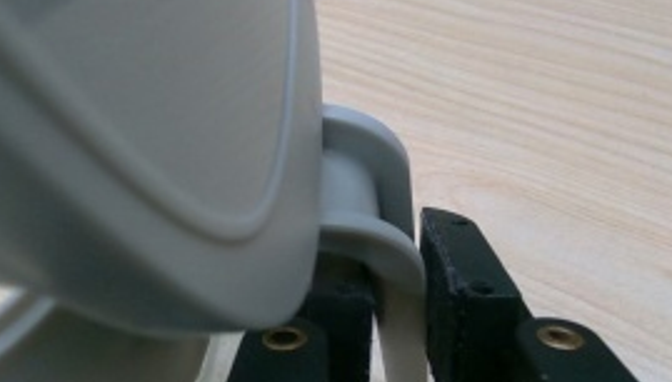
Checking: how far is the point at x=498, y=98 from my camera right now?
0.212 metres

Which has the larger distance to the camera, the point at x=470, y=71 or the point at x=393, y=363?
the point at x=470, y=71

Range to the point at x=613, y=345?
0.145 metres

